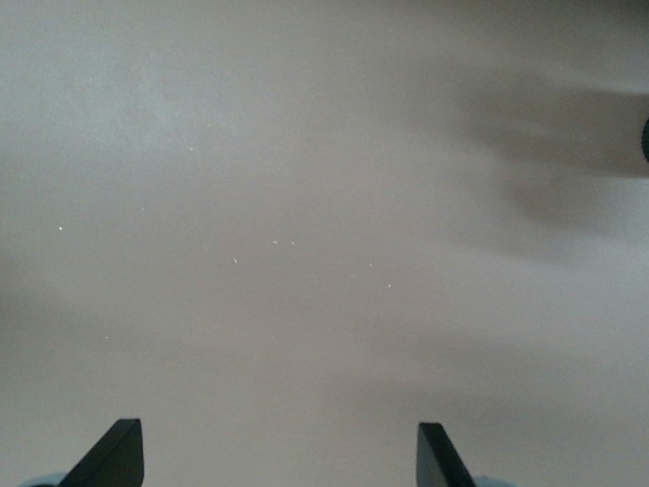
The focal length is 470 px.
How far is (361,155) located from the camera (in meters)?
0.56

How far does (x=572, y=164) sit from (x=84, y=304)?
0.62 metres

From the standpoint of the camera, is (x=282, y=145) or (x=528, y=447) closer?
(x=282, y=145)

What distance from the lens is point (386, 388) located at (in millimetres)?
592

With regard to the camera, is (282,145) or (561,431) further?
(561,431)

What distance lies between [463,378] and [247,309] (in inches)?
11.29

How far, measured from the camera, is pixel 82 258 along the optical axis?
1.882ft

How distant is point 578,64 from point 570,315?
0.30 metres

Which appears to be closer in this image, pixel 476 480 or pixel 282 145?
pixel 282 145

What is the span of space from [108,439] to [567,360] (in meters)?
0.60

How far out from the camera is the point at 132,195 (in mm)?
567

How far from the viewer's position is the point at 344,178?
567 mm

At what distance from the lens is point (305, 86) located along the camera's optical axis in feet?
1.82

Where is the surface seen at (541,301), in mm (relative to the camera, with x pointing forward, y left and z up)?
(583, -270, -72)

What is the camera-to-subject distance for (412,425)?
597mm

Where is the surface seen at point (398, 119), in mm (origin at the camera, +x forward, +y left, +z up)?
(561, -88, 146)

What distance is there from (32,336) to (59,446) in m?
0.15

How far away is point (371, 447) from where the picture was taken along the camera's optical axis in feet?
1.97

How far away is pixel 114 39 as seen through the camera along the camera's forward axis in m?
0.55

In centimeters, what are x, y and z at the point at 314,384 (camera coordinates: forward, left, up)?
(59.1, 1.3, -18.0)

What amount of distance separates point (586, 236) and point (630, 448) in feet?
0.95
